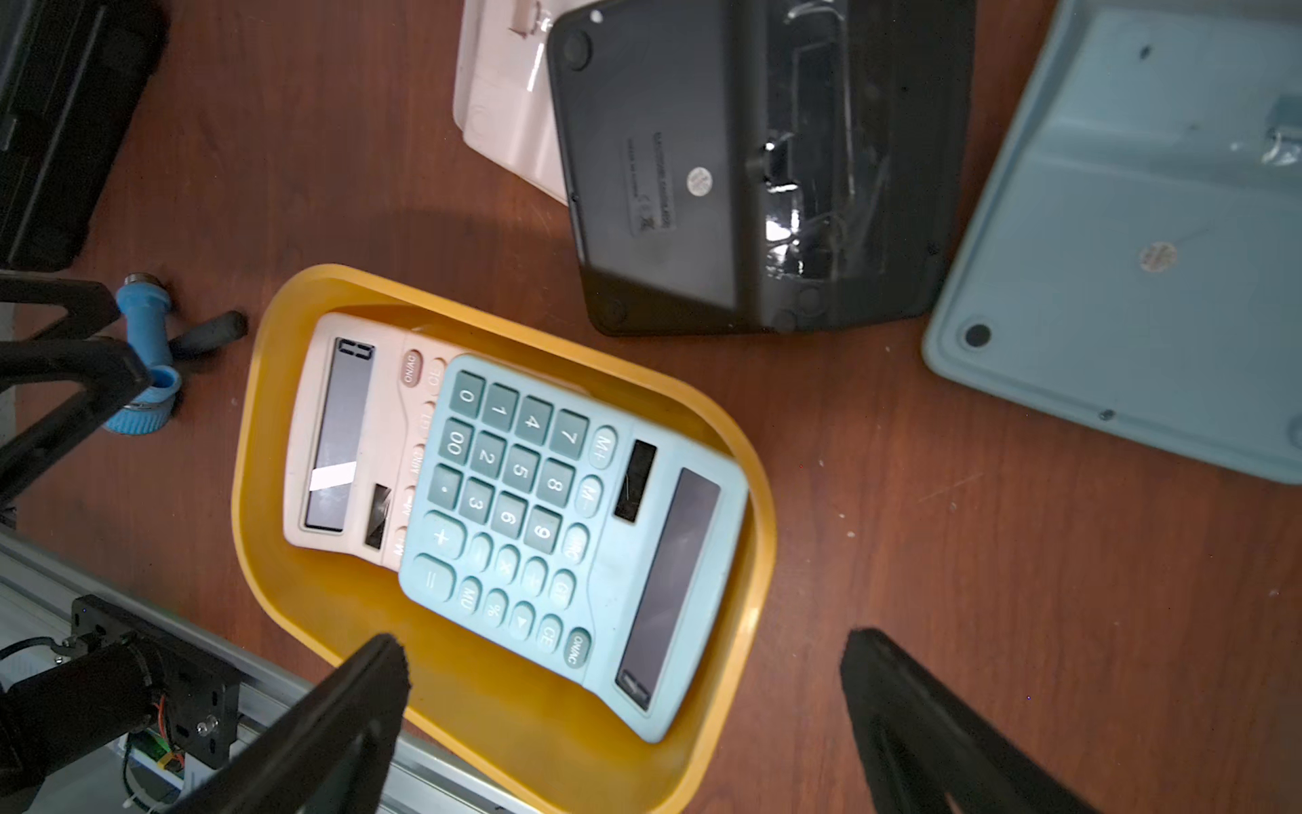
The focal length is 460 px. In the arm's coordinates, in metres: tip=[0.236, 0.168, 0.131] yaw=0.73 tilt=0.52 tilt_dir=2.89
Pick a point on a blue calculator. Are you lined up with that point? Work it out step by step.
Blue calculator: at (550, 509)
Where the gripper would land: (698, 533)
Gap right in the image ≈ -0.063 m
Gap up in the image ≈ 0.003 m
Image right, in the arm's axes = (cos(yaw), sin(yaw)) = (cos(0.73), sin(0.73)) = (0.745, 0.667)
Image up, in the arm's axes = (-sin(yaw), cos(yaw)) = (-0.667, 0.745)
Move = gap right · image right + gap up · image up = -0.063 · (0.745, 0.667) + 0.003 · (-0.667, 0.745) = (-0.049, -0.040) m
New position = tip + move = (0.236, 0.168) + (-0.049, -0.040) = (0.187, 0.128) m
Distance to move = √((-0.049)² + (-0.040)²) = 0.063 m
Lined up (within 0.02 m)? 0.063 ≥ 0.02, so no
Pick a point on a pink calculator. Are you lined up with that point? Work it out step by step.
Pink calculator: at (352, 422)
Where the gripper would land: (698, 533)
Gap right in the image ≈ -0.174 m
Gap up in the image ≈ 0.034 m
Image right, in the arm's axes = (cos(yaw), sin(yaw)) = (cos(0.73), sin(0.73)) = (0.745, 0.667)
Image up, in the arm's axes = (-sin(yaw), cos(yaw)) = (-0.667, 0.745)
Move = gap right · image right + gap up · image up = -0.174 · (0.745, 0.667) + 0.034 · (-0.667, 0.745) = (-0.152, -0.091) m
New position = tip + move = (0.236, 0.168) + (-0.152, -0.091) = (0.084, 0.077) m
Distance to move = √((-0.152)² + (-0.091)²) = 0.177 m
Lined up (within 0.02 m)? 0.177 ≥ 0.02, so no
